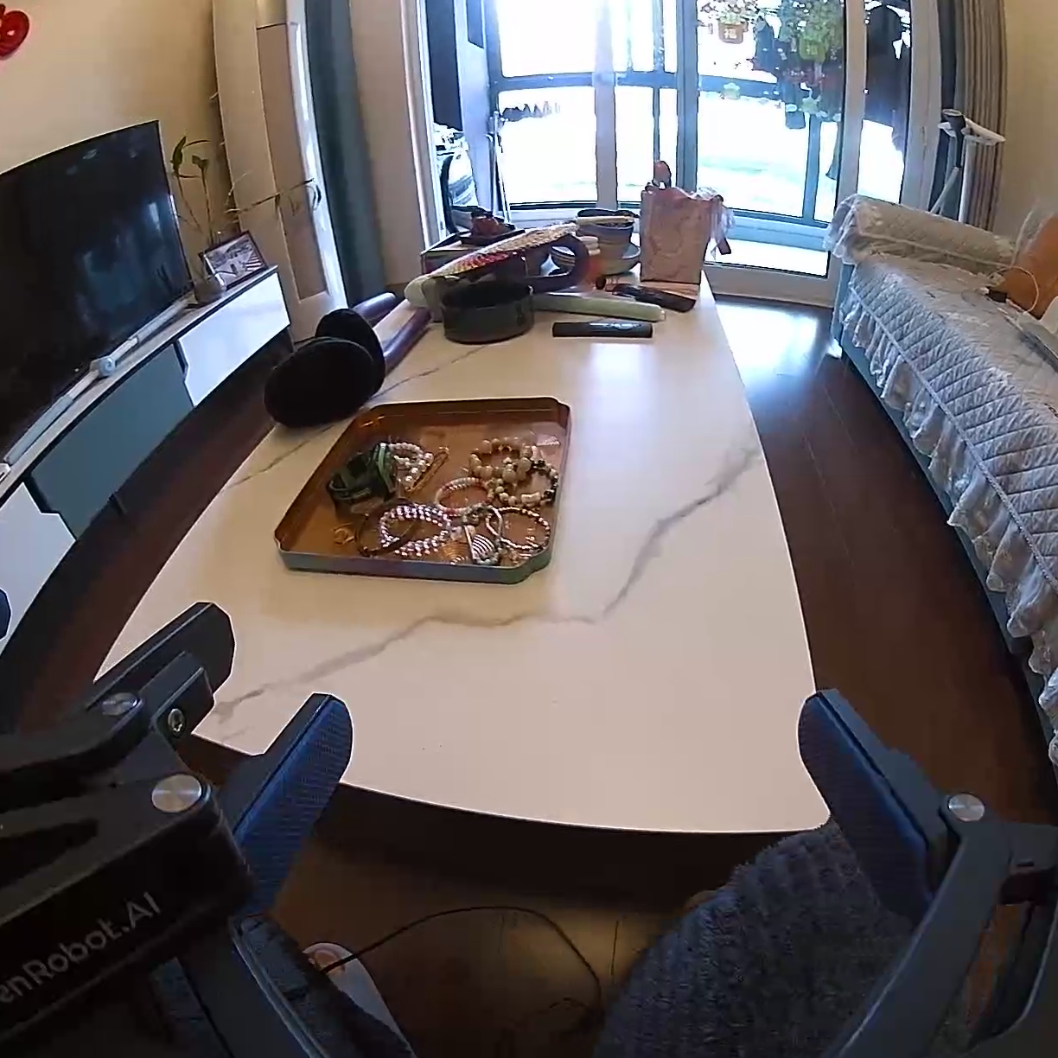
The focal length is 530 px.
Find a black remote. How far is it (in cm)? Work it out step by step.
Position in the image: (560, 328)
Endpoints: (552, 330), (652, 330)
Size in pixels = 652 - 552 = 100 px
Physical size ≈ 14.8 cm
Depth = focal length · physical size / size in pixels = 530 · 14.8 / 100 = 78.4 cm
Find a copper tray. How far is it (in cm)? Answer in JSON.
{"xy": [455, 425], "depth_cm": 57.3}
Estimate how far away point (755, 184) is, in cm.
254.2
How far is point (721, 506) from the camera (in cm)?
46.3
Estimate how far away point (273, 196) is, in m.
1.368
